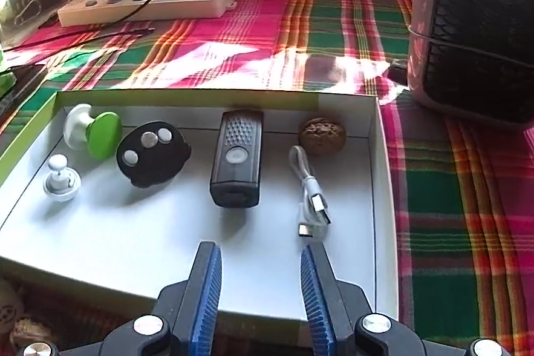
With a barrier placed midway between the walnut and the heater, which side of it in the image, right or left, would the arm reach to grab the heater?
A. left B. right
B.
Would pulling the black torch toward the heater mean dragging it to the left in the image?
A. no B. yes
A.
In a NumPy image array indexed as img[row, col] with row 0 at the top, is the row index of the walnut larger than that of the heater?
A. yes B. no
A.
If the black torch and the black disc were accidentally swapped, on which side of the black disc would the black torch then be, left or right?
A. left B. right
A.
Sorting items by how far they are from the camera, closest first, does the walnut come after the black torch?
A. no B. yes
A.
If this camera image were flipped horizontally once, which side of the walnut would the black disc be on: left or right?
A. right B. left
B.
